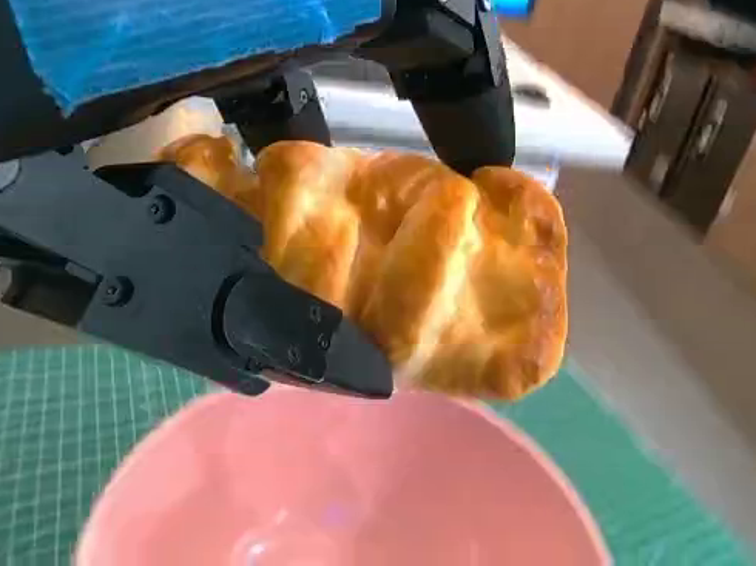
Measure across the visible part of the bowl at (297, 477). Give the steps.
Actual span ~ 19.2 cm
Opposite edges: (113, 476), (563, 476)
Span in pixels = 563 - 113 = 450 px
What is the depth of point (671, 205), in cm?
285.7
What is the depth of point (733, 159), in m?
2.54
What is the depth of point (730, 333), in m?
2.08
